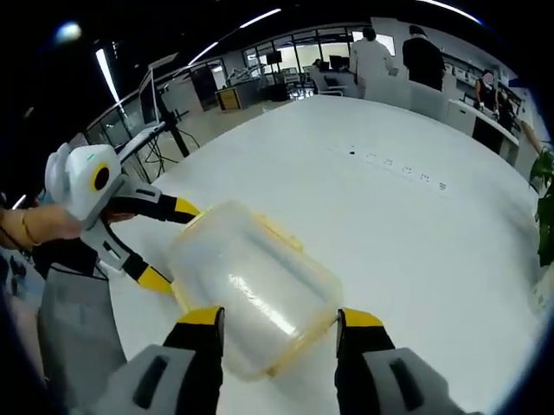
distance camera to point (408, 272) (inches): 6.8
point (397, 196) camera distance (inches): 9.9
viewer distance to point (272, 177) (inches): 13.6
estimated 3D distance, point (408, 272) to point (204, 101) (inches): 253.9
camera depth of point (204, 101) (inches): 180.5
